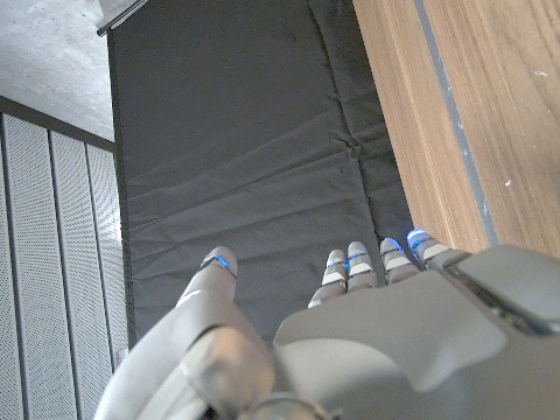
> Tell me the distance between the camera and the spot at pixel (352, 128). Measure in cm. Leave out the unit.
61.4
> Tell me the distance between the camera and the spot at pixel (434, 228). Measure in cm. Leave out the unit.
36.6
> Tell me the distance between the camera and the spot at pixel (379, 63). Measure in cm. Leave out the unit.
45.1
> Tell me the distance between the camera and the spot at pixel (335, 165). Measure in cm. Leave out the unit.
62.6
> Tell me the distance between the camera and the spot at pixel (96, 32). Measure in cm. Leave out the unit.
109.6
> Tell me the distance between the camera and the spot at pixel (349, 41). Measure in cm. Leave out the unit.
63.8
